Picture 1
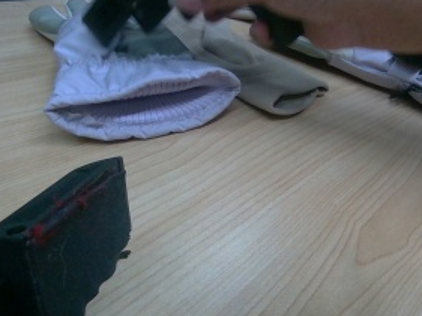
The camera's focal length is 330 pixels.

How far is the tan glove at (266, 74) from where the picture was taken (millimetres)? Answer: Around 279mm.
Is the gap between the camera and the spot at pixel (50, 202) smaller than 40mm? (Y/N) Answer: N
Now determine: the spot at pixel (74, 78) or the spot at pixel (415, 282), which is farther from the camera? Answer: The spot at pixel (74, 78) is more distant.
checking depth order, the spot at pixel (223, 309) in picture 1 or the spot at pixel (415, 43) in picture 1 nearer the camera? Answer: The spot at pixel (223, 309) in picture 1 is the nearer one.
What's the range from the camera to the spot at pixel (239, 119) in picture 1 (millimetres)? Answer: It's about 246mm away.
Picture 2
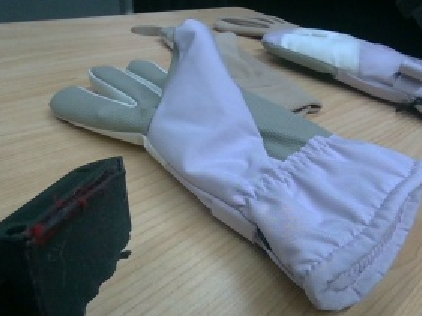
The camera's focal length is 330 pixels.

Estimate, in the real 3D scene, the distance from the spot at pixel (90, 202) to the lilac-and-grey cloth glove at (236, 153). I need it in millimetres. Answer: It's about 115mm.
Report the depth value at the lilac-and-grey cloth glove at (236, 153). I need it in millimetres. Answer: About 180mm from the camera.
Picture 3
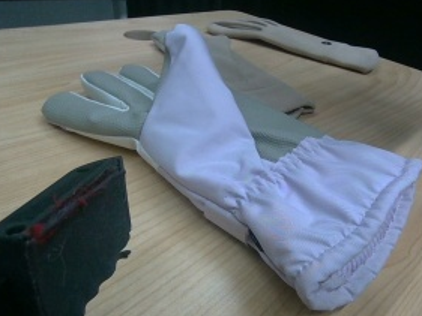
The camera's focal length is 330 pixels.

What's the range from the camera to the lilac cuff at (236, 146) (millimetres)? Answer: Depth: 183mm.
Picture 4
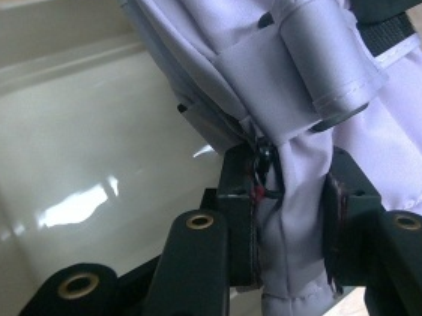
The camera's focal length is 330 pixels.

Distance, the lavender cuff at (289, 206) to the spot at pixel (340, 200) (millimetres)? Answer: Just about 15mm.
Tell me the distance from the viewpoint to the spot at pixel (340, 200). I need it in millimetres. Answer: Looks like 75mm.
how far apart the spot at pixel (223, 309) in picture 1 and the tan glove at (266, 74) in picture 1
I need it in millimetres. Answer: Straight line: 205mm.
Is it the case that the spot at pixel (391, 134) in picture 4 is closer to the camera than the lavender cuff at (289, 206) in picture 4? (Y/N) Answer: N
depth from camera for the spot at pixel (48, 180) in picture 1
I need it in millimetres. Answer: The spot at pixel (48, 180) in picture 1 sits about 182mm away.
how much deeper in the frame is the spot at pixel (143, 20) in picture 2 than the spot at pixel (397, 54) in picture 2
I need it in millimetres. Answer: The spot at pixel (143, 20) in picture 2 sits 185mm further back.
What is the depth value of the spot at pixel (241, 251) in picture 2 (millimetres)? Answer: About 158mm.
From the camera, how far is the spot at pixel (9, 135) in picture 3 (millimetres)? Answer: Around 237mm.
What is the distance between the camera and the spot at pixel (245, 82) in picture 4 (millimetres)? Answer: It's about 84mm away.
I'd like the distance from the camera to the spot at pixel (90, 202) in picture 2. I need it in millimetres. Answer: Roughly 73mm.
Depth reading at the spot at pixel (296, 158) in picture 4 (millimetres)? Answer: 86mm.
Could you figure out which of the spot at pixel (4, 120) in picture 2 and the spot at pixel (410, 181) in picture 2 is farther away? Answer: My answer is the spot at pixel (4, 120) in picture 2.
